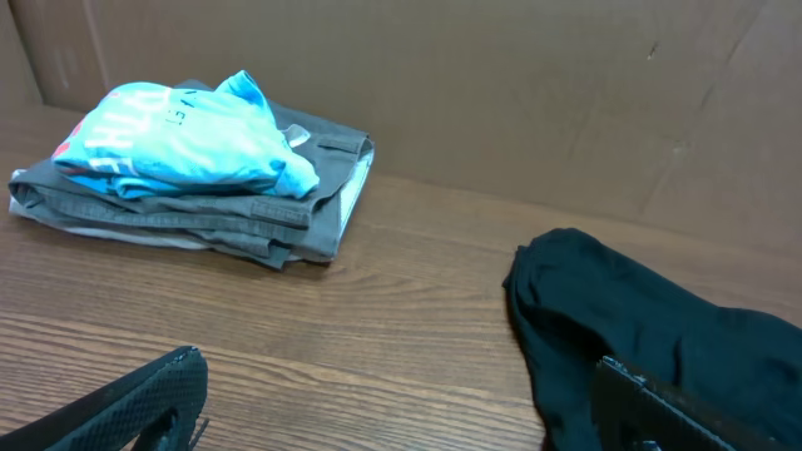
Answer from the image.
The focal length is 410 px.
Prompt: distance from fingertips to the cloth seen at (168, 142)? Give it in cm. Roughly is fine.
Response: 32 cm

Prompt: Horizontally speaking, is the black garment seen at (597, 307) right of the tool tip?
Response: Yes

Prompt: Along the gripper's axis, how far is the black garment ahead of the jaws? Give it in cm. Roughly is fine.
Response: 23 cm

